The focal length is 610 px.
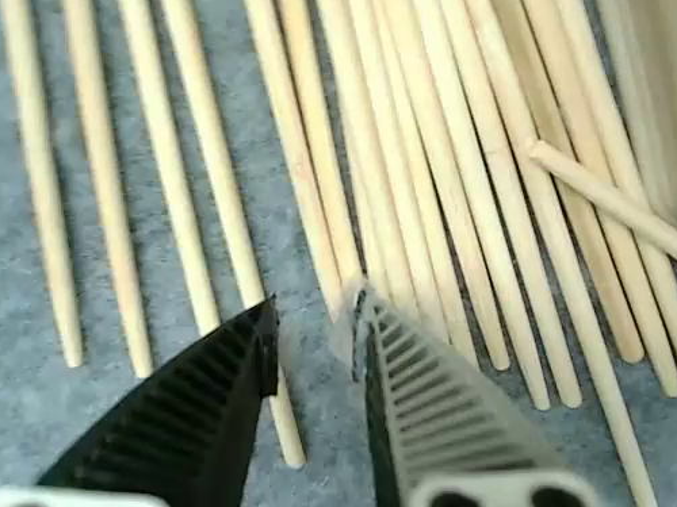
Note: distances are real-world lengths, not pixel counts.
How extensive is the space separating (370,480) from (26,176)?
0.13 metres

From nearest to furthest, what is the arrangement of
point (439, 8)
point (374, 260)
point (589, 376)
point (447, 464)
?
point (447, 464), point (439, 8), point (374, 260), point (589, 376)

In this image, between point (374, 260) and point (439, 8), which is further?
point (374, 260)

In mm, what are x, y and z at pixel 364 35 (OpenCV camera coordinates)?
(6, -46, 127)

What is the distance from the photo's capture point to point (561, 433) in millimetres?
181

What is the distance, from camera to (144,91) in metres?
0.13

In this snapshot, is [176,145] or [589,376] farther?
[589,376]

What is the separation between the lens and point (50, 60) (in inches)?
5.04

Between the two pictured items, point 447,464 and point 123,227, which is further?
point 123,227

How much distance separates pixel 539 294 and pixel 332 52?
0.08 m

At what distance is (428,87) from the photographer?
13.3cm

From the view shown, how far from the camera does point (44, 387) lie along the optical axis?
16.8 cm

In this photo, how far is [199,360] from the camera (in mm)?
110

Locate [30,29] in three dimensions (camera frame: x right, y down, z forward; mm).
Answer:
(-64, -47, 124)

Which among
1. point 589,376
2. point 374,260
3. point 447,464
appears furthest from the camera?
point 589,376

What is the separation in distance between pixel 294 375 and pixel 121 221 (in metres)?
0.06

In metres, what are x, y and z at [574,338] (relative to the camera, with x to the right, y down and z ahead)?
(0.063, 0.023, 0.168)

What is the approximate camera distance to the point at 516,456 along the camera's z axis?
0.09 meters

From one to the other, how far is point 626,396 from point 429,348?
93 millimetres

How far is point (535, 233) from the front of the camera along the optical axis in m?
0.15

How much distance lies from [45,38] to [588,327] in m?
0.15

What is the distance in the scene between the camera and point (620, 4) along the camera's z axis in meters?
0.13

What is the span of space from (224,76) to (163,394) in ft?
0.23
